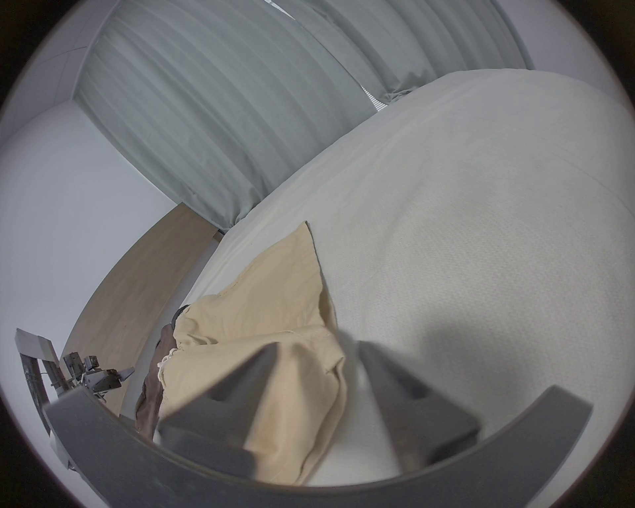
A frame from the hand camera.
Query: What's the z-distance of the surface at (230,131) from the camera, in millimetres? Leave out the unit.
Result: 866
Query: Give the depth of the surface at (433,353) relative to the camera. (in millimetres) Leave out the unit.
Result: 74
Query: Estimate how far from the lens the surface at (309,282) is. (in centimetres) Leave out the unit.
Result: 18.0
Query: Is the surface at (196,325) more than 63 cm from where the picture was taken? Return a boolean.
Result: false
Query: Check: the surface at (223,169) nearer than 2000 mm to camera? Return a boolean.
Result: true
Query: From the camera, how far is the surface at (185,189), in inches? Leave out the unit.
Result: 43.4
